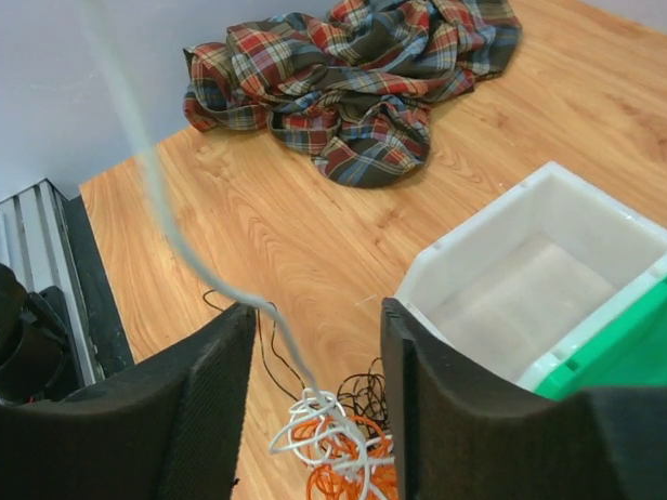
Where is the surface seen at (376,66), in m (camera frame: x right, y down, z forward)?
(0.050, -0.216, 0.544)

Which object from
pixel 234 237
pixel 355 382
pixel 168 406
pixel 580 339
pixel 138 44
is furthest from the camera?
pixel 138 44

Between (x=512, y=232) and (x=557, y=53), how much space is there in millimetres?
316

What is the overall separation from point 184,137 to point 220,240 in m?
0.206

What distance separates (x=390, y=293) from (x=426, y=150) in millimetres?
175

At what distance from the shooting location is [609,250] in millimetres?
360

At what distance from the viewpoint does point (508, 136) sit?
508mm

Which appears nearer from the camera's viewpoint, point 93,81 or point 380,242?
point 380,242

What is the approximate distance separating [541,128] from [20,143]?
63.9cm

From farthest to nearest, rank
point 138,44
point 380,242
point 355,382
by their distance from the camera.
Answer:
1. point 138,44
2. point 380,242
3. point 355,382

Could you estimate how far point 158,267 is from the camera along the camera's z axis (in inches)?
19.83

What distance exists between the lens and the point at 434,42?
0.541m

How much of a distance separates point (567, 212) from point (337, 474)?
27.2 cm

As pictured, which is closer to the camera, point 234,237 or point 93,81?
point 234,237

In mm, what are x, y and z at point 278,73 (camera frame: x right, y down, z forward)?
(-64, -206, 540)

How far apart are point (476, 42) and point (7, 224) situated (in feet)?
2.076

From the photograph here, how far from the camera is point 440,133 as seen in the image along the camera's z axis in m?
0.533

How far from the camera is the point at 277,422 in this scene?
377 millimetres

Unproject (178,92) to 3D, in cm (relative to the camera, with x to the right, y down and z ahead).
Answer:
(-21.8, -22.1, 65.3)

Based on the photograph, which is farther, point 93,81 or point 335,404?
point 93,81

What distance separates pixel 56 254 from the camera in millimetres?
552

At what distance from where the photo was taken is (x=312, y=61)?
0.545m

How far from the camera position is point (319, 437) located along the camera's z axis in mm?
344
